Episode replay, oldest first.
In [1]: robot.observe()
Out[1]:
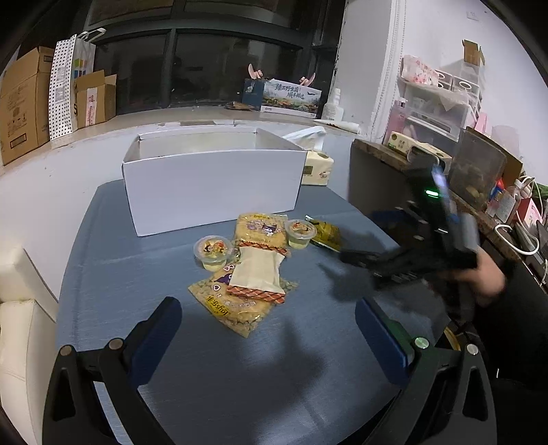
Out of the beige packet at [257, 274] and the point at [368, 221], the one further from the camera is the point at [368, 221].
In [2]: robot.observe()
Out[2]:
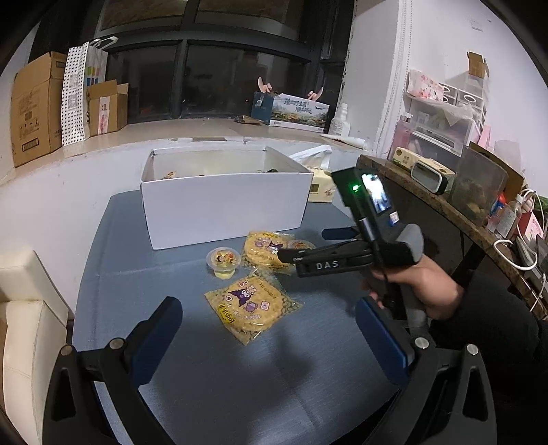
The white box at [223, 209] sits 12.7 inches from the camera.
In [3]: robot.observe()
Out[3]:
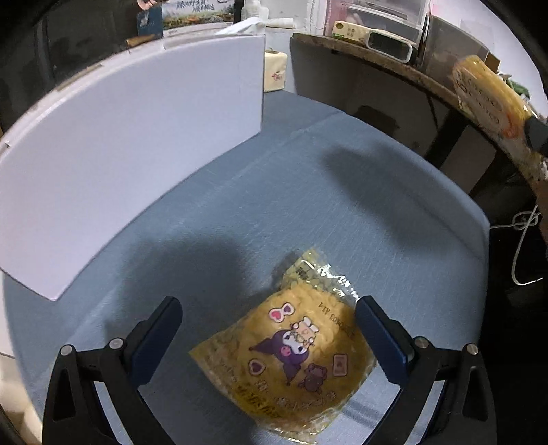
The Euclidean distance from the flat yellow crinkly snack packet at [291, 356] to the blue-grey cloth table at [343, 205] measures 5.3 inches.
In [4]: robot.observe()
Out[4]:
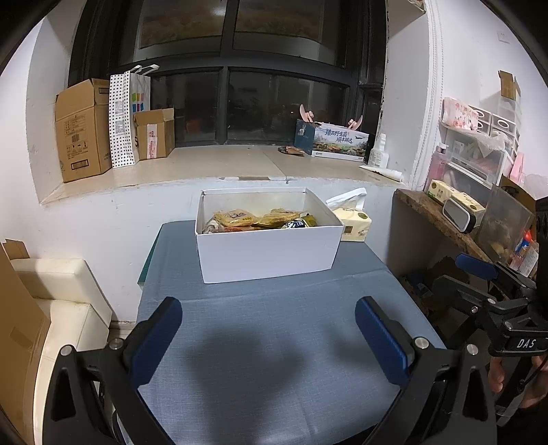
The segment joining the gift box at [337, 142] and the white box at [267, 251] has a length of 29.5 inches.
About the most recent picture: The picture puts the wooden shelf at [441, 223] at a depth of 20.3 inches.
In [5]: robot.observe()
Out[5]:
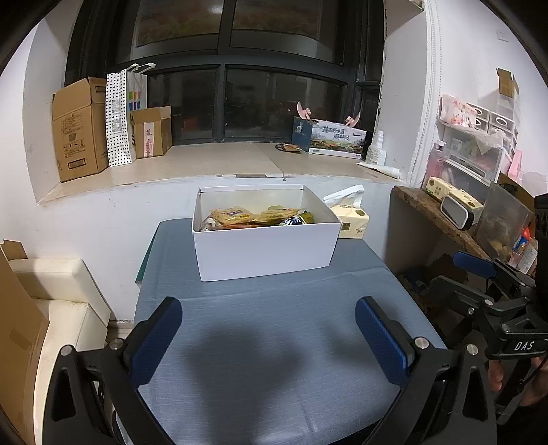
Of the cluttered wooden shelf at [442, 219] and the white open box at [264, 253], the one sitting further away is the cluttered wooden shelf.
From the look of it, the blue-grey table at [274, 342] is 12.2 inches from the camera.
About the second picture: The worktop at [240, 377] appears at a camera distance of 7.2 inches.
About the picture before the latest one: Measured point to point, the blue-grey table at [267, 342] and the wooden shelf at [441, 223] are 25.0 inches apart.
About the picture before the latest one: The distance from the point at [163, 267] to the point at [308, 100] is 42.4 inches.
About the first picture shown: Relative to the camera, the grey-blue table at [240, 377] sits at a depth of 6.3 inches.
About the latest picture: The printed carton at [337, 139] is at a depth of 34.4 inches.
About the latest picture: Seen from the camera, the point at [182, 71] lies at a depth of 28.7 inches.
